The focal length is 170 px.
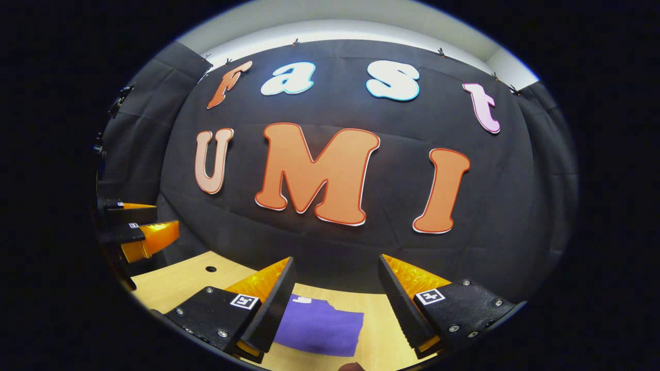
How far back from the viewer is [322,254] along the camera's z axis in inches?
20.23

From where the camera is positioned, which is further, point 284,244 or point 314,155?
point 284,244

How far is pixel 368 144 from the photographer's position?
1.365 ft

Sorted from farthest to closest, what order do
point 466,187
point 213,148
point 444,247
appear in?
point 213,148 → point 444,247 → point 466,187

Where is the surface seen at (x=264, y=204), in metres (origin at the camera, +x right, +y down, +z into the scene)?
(-0.210, 0.051, 0.498)

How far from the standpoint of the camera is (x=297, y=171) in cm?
45.4

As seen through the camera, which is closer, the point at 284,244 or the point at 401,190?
the point at 401,190

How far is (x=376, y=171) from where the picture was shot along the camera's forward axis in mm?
427

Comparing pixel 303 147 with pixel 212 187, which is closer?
pixel 303 147

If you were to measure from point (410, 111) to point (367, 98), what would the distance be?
0.130 meters

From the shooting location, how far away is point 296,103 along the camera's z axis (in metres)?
0.440

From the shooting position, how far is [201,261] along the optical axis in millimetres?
544

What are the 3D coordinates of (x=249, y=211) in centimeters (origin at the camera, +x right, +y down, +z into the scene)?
(-28.0, 8.2, 52.3)

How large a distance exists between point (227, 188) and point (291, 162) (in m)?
0.291

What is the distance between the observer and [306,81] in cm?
43.3

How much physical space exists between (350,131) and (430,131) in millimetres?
234

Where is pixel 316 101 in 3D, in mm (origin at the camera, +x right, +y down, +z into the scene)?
(-43, -299, 429)

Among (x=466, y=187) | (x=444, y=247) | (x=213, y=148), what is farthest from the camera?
(x=213, y=148)

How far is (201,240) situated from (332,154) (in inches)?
32.08

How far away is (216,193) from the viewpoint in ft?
1.781

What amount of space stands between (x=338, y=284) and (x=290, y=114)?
696mm

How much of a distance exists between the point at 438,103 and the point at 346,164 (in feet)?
1.234

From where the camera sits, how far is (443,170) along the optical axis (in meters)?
0.395
